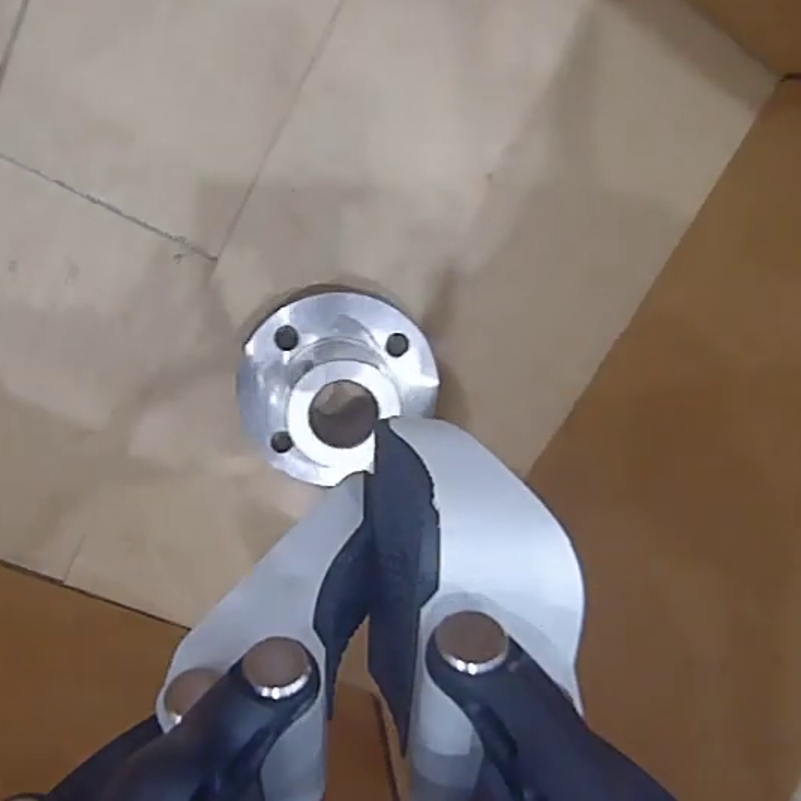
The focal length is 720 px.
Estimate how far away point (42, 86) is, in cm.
16.4
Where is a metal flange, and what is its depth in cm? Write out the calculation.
Position in the image: (312, 372)
Edge pixels: (262, 443), (404, 315)
Size in pixels = √((404 − 262)² + (443 − 315)²) = 191 px
True size ≈ 5.2 cm
Distance from the camera = focal length × true size ÷ size in pixels = 720 × 5.2 ÷ 191 = 19.6 cm
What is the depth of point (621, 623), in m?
0.170
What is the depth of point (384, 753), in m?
0.235
